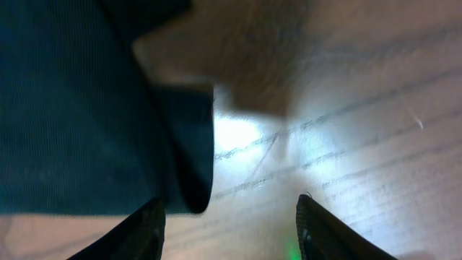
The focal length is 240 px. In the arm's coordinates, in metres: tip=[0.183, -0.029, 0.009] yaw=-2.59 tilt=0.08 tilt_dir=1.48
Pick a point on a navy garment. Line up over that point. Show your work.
Navy garment: at (106, 136)
Where the gripper would land: (231, 175)
Offset right in the picture ≈ -0.057 m
Offset up in the picture ≈ 0.021 m
Picture right, in the arm's axes = (cos(yaw), sin(yaw)) = (cos(-2.59), sin(-2.59)) = (-0.852, -0.524)
Picture up, in the arm's axes = (-sin(yaw), cos(yaw)) = (0.524, -0.852)
Move = offset right × picture right + offset up × picture up = -0.057 × (-0.852, -0.524) + 0.021 × (0.524, -0.852) = (0.060, 0.012) m
Goal = tip + move = (0.183, -0.029) + (0.060, 0.012) = (0.243, -0.017) m
Distance to move = √(0.060² + 0.012²) = 0.061 m
Lined up to begin with (within 0.02 m)? 0.061 ≥ 0.02, so no
